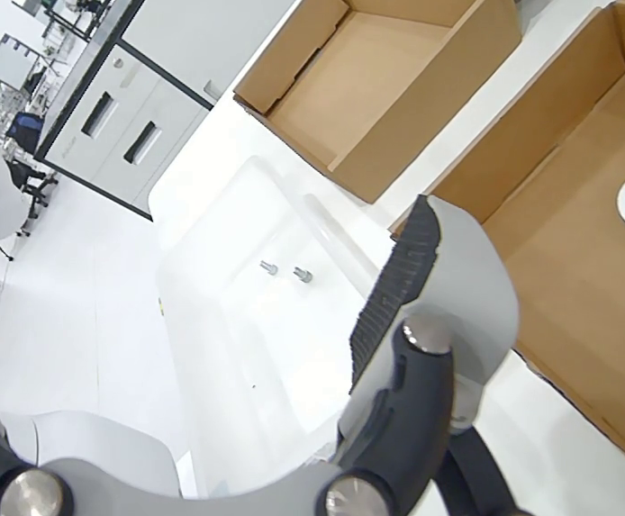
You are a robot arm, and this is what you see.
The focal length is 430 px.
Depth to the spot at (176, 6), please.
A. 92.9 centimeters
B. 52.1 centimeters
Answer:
A. 92.9 centimeters
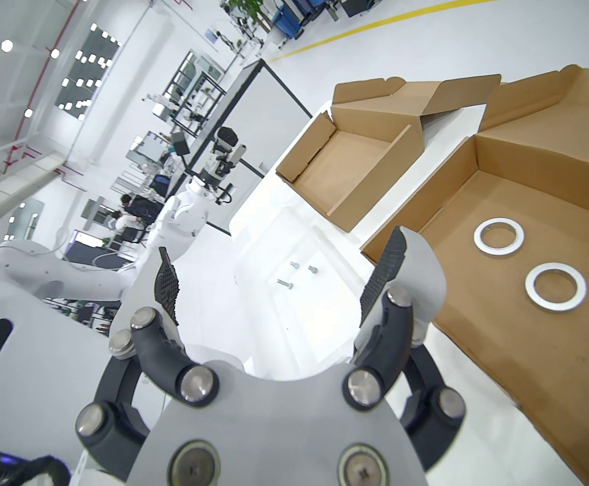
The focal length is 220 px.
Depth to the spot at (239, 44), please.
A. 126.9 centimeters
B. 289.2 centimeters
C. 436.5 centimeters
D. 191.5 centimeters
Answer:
C. 436.5 centimeters
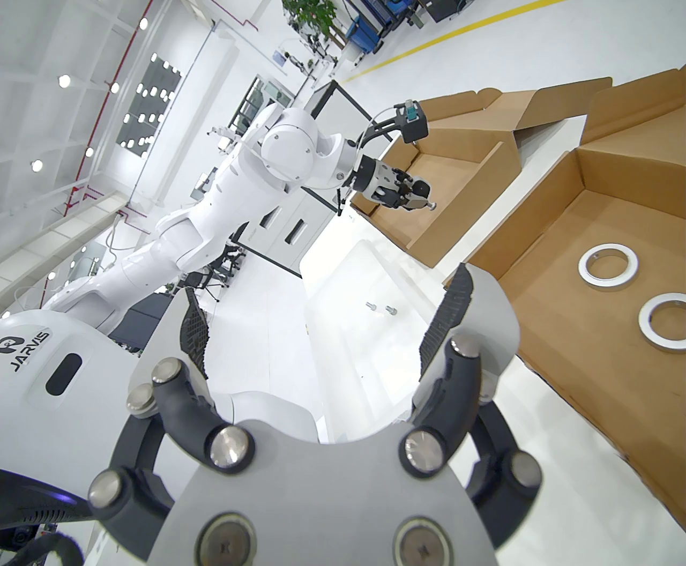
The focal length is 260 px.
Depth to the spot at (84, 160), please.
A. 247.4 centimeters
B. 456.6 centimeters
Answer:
B. 456.6 centimeters
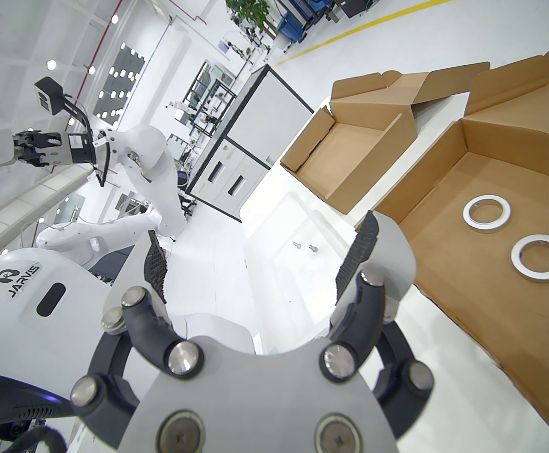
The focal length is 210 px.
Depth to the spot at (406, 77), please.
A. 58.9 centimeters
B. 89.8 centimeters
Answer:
A. 58.9 centimeters
